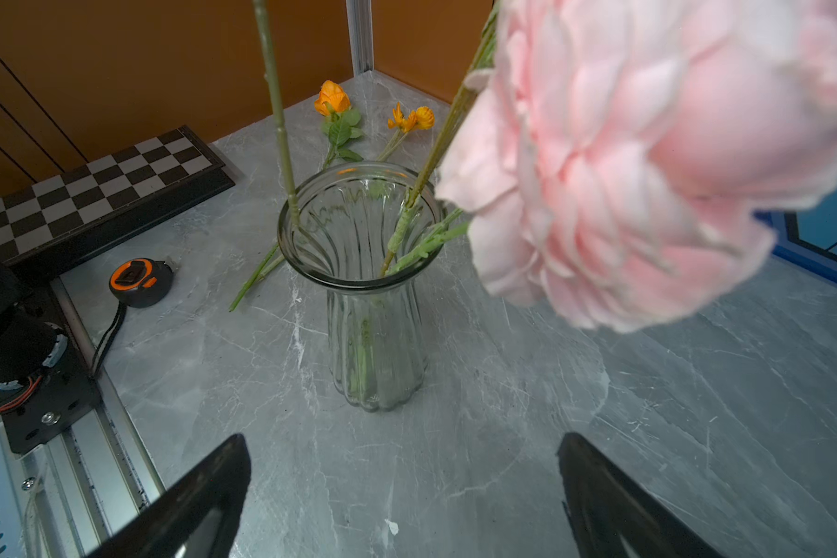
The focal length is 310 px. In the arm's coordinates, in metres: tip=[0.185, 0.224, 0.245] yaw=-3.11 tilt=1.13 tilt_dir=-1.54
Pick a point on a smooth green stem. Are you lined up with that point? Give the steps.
Smooth green stem: pixel (248, 280)
Where the gripper would land if lowered straight down: (401, 504)
Offset right in the image ≈ -0.200 m
Offset up in the image ≈ 0.227 m
Image right, in the arm's axes = (cos(yaw), sin(yaw)) = (cos(-3.11), sin(-3.11)) = (-1.000, -0.032)
Image up, in the arm's axes = (-sin(yaw), cos(yaw)) = (0.032, -1.000)
Move = offset right × image right + offset up × image up = -0.200 × (-1.000, -0.032) + 0.227 × (0.032, -1.000) = (0.207, -0.221) m
New position = tip + move = (0.185, 0.224) + (0.207, -0.221) = (0.392, 0.003) m
Length of the move = √(0.207² + (-0.221)²) = 0.303 m
Lined up (within 0.02 m)? 0.303 ≥ 0.02, so no
